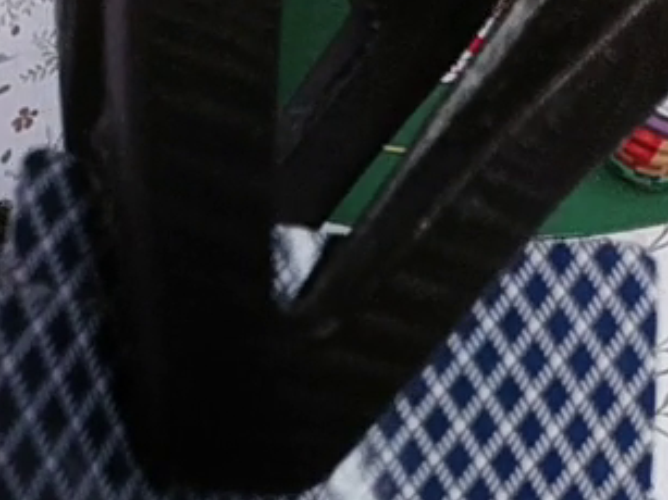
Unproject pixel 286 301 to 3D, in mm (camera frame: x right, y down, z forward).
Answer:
(-3, 4, 53)

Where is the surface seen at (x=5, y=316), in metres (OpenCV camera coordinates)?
(-0.024, 0.004, 0.049)

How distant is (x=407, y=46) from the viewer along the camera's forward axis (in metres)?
0.098

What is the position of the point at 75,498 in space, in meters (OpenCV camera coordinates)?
(-0.019, 0.018, 0.050)

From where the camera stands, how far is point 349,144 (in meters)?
0.096

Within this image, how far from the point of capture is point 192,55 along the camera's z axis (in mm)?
43

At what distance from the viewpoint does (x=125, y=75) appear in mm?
44

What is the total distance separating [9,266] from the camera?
50 mm

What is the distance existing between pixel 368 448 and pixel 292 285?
14 millimetres

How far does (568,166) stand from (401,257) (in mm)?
15

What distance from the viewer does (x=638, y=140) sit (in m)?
0.235

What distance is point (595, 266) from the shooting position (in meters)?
0.060

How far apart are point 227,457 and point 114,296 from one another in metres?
0.014

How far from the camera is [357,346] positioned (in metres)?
0.053

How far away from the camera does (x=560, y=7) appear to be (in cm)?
5.4

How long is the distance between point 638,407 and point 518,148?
0.025m

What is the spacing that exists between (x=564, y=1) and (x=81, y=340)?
1.75 inches

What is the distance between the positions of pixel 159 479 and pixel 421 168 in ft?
0.099
